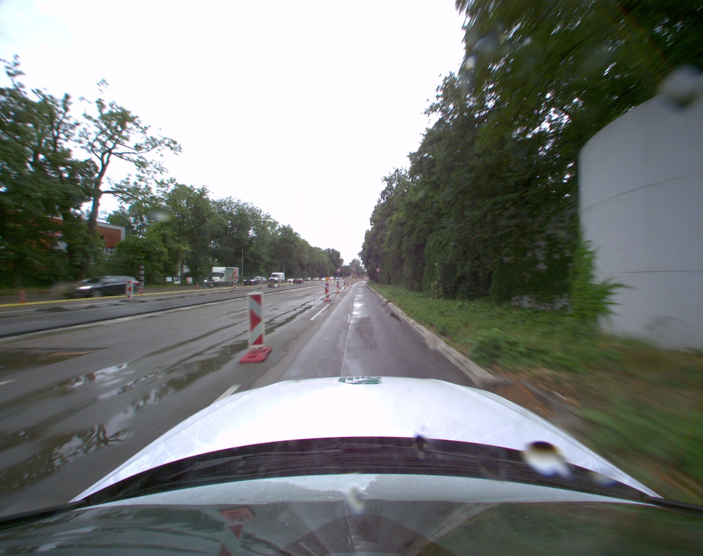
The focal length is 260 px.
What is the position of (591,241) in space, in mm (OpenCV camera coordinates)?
(5279, -765, 5898)

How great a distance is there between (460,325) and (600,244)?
3.51 m

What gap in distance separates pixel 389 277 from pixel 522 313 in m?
33.4

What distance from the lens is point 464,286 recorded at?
49.1ft

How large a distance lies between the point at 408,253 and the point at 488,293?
24.2 ft

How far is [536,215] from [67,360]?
15141 millimetres

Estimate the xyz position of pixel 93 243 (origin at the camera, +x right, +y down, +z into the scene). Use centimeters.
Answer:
(-2428, -299, 2425)

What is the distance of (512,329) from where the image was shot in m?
5.88

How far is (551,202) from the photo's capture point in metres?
8.78

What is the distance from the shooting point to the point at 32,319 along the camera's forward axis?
8.84 metres

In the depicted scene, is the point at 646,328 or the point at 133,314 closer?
the point at 646,328

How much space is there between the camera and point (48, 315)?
31.2 ft

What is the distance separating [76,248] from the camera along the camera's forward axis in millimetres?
23807

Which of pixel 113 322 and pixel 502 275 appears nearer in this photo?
pixel 113 322

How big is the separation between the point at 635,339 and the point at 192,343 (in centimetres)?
895

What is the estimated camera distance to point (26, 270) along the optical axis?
1930 cm

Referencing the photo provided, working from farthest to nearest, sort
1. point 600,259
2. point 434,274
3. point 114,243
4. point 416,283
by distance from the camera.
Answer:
1. point 114,243
2. point 416,283
3. point 434,274
4. point 600,259

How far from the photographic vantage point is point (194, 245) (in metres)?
40.6

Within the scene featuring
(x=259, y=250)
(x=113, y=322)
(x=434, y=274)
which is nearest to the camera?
(x=113, y=322)

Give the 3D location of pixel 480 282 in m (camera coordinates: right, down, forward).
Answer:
(6.70, 0.30, 14.24)

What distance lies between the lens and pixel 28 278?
66.1 feet

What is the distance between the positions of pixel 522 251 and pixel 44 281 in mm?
33512

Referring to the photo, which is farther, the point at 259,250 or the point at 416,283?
the point at 259,250
